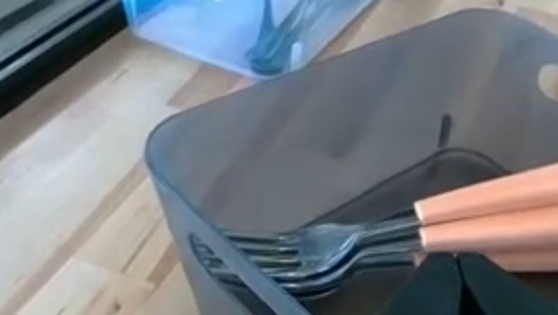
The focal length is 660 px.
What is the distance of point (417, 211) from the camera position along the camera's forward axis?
0.268 metres

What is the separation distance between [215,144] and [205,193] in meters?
0.021

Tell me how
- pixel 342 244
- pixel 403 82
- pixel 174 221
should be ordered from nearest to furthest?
pixel 174 221, pixel 342 244, pixel 403 82

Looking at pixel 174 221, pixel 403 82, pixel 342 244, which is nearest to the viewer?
pixel 174 221

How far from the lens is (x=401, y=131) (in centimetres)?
34.2

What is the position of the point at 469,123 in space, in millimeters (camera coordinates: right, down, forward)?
(104, -19, 352)

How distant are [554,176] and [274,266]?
0.407ft

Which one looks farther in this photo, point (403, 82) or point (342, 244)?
point (403, 82)

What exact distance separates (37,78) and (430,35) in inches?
9.01

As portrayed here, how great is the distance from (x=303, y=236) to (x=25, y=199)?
0.468ft

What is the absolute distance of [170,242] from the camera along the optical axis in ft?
1.032

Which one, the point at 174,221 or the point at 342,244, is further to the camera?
the point at 342,244

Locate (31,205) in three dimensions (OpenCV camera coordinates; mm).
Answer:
(-113, 23, 335)

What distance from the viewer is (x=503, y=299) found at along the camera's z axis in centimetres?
8.1

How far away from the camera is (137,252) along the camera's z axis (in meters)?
0.309

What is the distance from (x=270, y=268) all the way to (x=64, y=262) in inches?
3.77

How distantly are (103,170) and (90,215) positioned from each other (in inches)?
1.29

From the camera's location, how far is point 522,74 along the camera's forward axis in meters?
0.323

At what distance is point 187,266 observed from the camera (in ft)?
0.851

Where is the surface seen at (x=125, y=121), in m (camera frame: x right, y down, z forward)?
(-0.082, -0.020, 0.388)

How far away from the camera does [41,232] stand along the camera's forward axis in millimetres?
321

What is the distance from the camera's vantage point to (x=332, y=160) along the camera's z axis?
0.330 m
